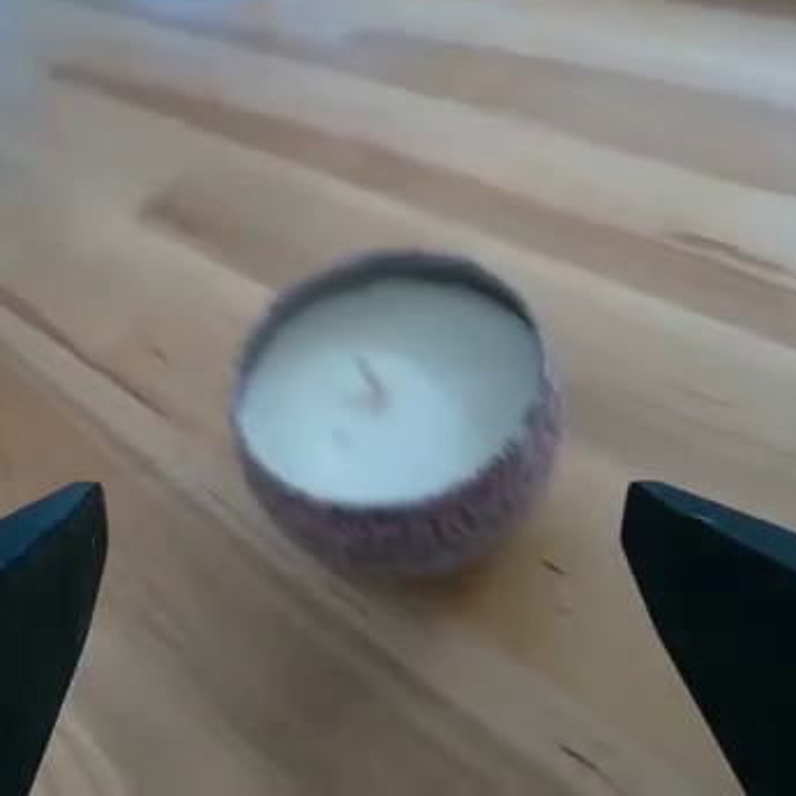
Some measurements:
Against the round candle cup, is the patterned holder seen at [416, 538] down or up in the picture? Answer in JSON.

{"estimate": "down"}

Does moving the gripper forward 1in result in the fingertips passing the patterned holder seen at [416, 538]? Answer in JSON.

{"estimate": true}

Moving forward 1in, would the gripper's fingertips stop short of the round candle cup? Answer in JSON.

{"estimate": true}

